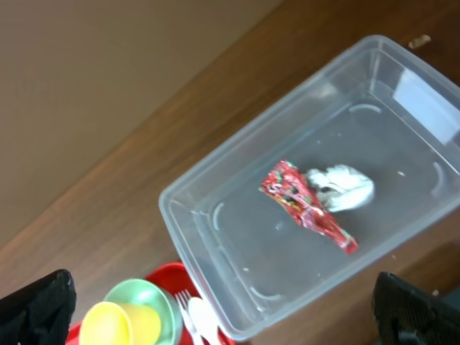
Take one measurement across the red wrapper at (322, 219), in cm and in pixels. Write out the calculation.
Real size ≈ 13.8 cm
Endpoints: (270, 171), (355, 249)
Apparent size = √((355 - 270)² + (249 - 171)²) = 115 px
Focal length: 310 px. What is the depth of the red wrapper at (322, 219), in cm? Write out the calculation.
Distance = focal length × real size / apparent size = 310 × 13.8 / 115 = 37.2 cm
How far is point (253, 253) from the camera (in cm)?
41.3
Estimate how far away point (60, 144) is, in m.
0.49
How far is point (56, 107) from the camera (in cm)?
43.2
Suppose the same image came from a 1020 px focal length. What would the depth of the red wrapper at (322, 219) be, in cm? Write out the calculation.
Distance = focal length × real size / apparent size = 1020 × 13.8 / 115 = 122.4 cm
